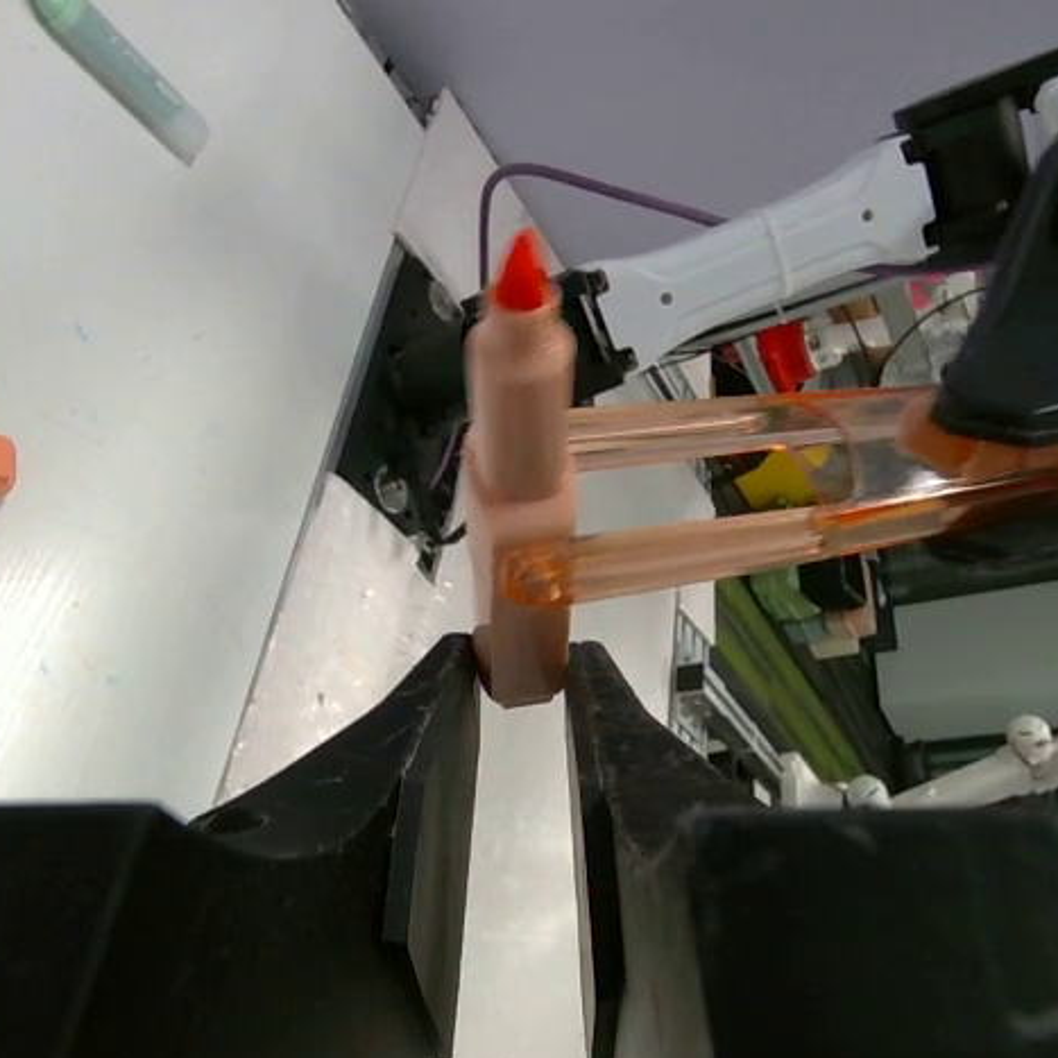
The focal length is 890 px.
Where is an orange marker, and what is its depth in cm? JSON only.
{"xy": [522, 345], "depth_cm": 9.3}
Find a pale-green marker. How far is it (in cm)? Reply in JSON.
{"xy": [84, 32], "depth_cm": 39.4}
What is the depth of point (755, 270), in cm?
48.4
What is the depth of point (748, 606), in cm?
383.4
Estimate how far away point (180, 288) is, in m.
0.428
